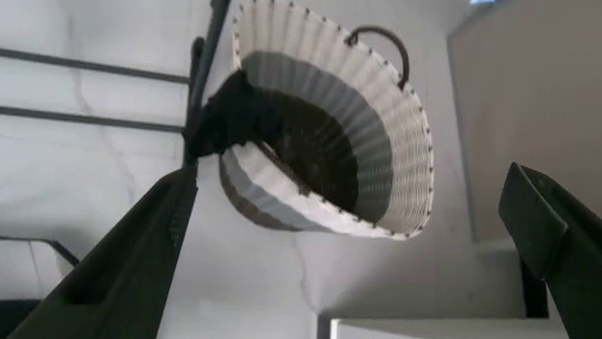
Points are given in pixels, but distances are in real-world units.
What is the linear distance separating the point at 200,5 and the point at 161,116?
366mm

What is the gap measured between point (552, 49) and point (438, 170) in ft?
1.624

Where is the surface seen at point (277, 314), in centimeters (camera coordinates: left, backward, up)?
(6.3, -109.3, -38.9)

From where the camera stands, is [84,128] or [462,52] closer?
[84,128]

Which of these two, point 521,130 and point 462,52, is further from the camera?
point 462,52

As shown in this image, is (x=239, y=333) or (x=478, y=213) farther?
(x=478, y=213)

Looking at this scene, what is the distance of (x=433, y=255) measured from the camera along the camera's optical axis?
1.303 meters

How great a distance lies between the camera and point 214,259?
3.517 feet

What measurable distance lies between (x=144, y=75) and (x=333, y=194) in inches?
23.39

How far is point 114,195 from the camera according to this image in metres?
1.026

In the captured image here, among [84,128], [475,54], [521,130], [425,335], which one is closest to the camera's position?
[425,335]

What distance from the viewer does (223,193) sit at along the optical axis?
1118mm

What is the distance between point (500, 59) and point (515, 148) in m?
0.315

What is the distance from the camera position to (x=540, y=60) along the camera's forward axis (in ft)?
4.030

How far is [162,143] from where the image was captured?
1.096 meters

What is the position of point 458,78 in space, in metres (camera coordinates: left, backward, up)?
(-0.579, -1.508, 0.335)

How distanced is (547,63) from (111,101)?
1234 mm

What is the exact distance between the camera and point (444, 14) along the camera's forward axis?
5.217ft

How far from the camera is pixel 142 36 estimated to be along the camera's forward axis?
1.151 m

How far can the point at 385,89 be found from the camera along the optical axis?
0.870m

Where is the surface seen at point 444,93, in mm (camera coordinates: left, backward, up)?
(-522, -1494, 276)

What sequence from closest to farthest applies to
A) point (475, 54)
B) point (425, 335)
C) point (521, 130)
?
point (425, 335) < point (521, 130) < point (475, 54)

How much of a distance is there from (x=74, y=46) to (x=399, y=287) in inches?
44.04
